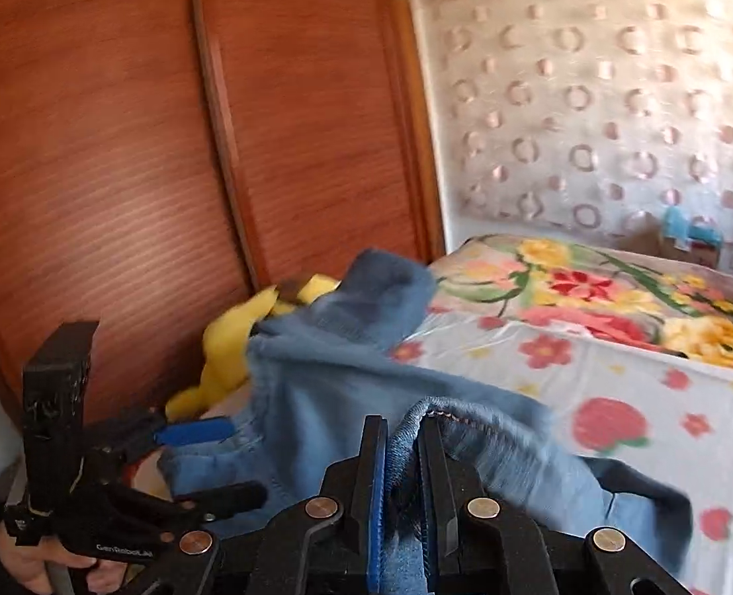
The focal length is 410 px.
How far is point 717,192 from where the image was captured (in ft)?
4.943

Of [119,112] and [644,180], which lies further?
[644,180]

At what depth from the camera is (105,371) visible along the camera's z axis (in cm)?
80.3

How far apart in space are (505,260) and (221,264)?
40.01 inches

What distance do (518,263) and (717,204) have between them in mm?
1184

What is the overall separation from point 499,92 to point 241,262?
69.94 inches

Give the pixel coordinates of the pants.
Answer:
(456, 424)

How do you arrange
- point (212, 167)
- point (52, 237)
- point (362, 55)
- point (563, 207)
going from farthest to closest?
point (563, 207), point (362, 55), point (212, 167), point (52, 237)

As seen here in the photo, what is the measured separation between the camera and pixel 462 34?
6.652 ft

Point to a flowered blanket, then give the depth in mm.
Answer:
(635, 311), 1101 mm

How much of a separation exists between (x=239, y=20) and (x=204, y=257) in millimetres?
629

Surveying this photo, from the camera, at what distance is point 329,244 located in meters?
1.294

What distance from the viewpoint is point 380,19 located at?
50.23 inches

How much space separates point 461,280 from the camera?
4.670 feet

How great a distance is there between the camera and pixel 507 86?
6.657ft

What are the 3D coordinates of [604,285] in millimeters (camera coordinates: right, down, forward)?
(784, -52, 1266)

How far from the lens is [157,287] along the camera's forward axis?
0.886 meters

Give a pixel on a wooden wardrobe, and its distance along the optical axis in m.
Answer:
(106,126), 0.731 m

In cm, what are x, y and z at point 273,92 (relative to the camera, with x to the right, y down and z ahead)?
(-25.4, -55.3, 104.3)

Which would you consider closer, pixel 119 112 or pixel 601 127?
pixel 119 112
